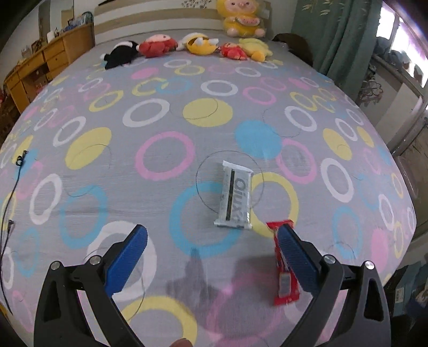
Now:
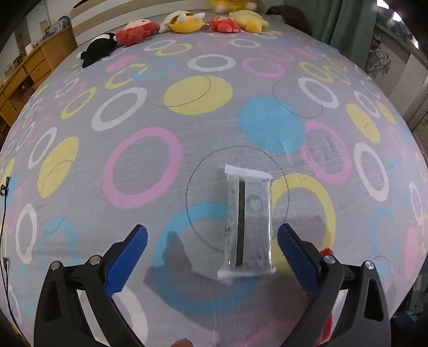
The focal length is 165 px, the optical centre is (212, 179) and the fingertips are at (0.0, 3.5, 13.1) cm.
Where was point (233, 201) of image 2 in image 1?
[227, 181]
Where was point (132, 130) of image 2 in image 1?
[158, 131]
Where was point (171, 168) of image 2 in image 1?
[187, 159]
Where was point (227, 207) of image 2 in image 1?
[222, 184]
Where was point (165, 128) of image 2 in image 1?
[183, 133]
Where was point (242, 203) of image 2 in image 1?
[232, 183]
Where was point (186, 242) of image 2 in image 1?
[194, 204]
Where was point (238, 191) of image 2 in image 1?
[230, 176]
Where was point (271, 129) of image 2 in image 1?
[256, 142]
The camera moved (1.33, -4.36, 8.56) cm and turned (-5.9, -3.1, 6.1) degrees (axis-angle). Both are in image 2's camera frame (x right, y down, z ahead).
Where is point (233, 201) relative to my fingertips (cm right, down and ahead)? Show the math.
Same point in image 1: (227, 181)
Lens distortion: small
Corrected for the turn = (227, 181) rotated by (5.9, 3.1, -6.1) degrees = (235, 162)
Parallax in y = 162 - 201 = -39 px
Pixels from centre = 162 - 179 = -17 px
Depth = (focal length * move down - pixels from centre * move ahead) / parallax = (165 * (-4.36) - (-17) * 8.56) / (-39) = (-719.4 - (-145.52)) / (-39) = -573.88 / (-39) = 14.7 cm
Right of the camera = (x - centre x) * depth / focal length = (233 - 212) * 14.7 / 165 = 1.9 cm
Down from the camera = (y - centre y) * depth / focal length = (201 - 179) * 14.7 / 165 = 2.0 cm
From the fingertips = (right, down, depth) - fingertips = (1.9, 2.0, 14.7) - (0.0, 3.5, 13.1) = (1.9, -1.5, 1.6) cm
Between the fingers? no
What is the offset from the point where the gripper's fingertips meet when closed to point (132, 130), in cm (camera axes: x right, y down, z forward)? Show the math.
Same point in image 1: (158, 131)
Lens distortion: too large to triangulate
Estimated depth ≈ 19.8 cm
Right of the camera ≈ -10.8 cm
Down from the camera ≈ -6.7 cm
From the fingertips = (right, down, depth) - fingertips = (-10.8, -6.7, 19.8) - (0.0, 3.5, 13.1) = (-10.8, -10.2, 6.7) cm
Between the fingers? no
